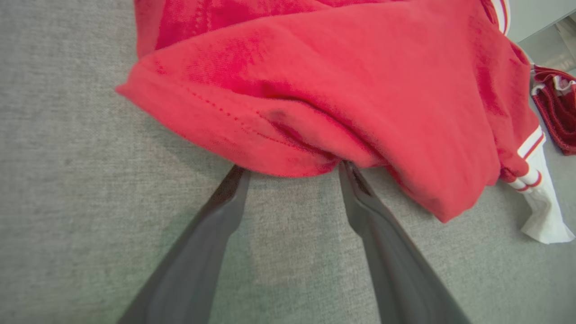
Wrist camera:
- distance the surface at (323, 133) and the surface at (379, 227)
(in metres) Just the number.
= 0.038
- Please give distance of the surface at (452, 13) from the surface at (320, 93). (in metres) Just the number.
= 0.225
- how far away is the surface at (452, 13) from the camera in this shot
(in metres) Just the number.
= 0.209
